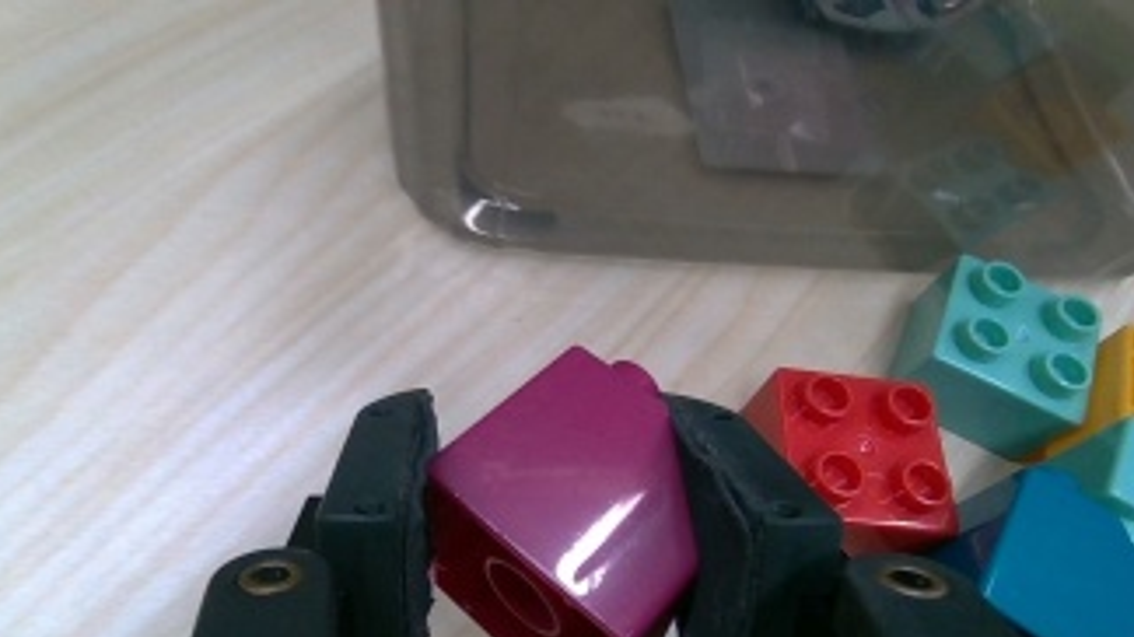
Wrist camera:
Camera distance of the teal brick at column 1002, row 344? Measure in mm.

154 mm

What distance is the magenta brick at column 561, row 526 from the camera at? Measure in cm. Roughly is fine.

9 cm

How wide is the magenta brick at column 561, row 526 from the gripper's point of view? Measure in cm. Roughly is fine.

3 cm

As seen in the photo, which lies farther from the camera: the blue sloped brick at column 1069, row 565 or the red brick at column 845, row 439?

The red brick

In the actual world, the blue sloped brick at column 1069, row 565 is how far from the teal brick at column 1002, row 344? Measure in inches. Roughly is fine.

2 in

